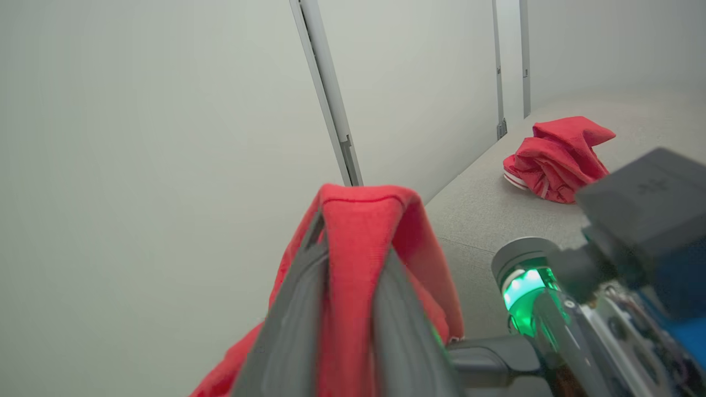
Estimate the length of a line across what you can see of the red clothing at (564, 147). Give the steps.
Physical span ≈ 14.5 cm
Edge pixels: (542, 197), (579, 116)
Span in the image = √((579 - 542)² + (197 - 116)²) = 89 px
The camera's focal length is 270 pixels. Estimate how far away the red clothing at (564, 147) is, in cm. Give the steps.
Distance from the camera = focal length × physical span / span in the image = 270 × 14.5 / 89 = 44.0 cm
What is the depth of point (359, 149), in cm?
80.6
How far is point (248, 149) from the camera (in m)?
0.58
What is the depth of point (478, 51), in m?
1.20
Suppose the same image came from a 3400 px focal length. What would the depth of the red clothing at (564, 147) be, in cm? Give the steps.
Distance from the camera = focal length × physical span / span in the image = 3400 × 14.5 / 89 = 553.9 cm
